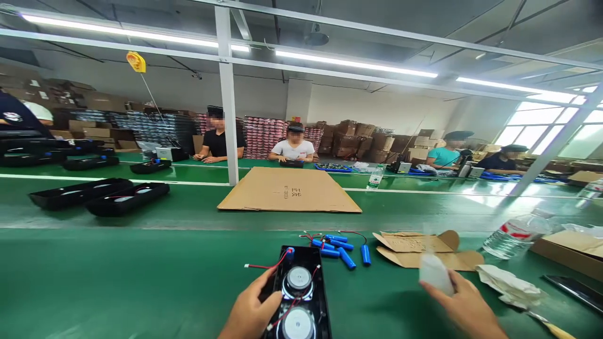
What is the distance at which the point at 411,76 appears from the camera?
3.137 ft

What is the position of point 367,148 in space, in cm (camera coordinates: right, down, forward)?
(241.9, -102.4, 540.9)

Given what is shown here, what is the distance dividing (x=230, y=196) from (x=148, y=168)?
852mm

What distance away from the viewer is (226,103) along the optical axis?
2.209 ft

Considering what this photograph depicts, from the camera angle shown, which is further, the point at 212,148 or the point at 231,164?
the point at 212,148

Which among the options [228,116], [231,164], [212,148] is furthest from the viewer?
[212,148]

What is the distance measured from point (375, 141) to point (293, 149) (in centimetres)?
508.2

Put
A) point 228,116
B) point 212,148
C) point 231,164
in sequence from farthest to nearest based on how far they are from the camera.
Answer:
point 212,148 → point 231,164 → point 228,116

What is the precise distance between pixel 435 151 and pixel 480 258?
213.4cm

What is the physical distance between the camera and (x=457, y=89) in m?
0.894

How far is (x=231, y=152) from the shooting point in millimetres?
767

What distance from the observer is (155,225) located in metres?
0.501

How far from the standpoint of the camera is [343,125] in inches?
207.18

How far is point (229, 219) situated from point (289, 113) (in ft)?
20.326

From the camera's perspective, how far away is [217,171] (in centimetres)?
134.1

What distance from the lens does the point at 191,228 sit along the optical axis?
1.643ft

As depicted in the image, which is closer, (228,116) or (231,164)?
(228,116)

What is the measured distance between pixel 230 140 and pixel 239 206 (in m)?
0.426

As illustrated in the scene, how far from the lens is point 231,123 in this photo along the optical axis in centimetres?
71.1

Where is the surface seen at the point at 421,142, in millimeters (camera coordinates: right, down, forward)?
(5056, -1557, 6239)

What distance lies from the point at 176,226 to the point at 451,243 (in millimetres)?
929

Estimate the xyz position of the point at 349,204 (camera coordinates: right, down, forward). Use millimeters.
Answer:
(237, 225, 730)
